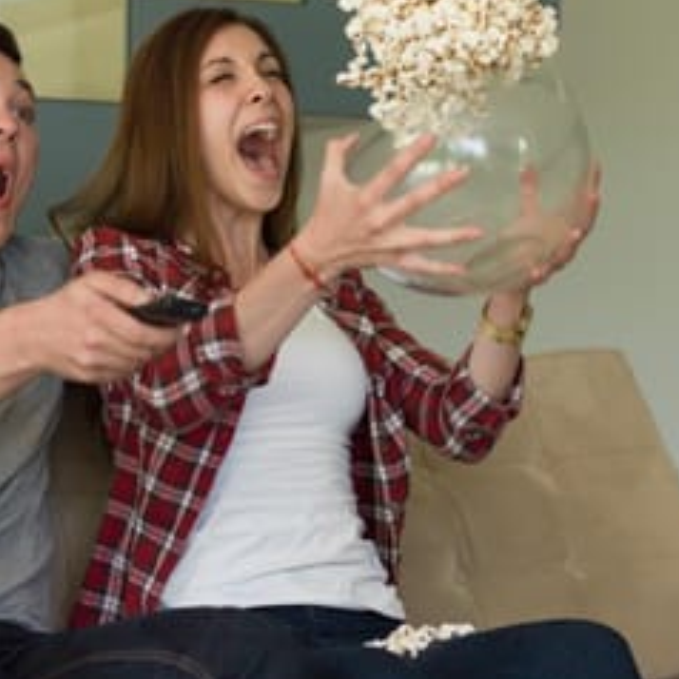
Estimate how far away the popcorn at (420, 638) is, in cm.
240.8
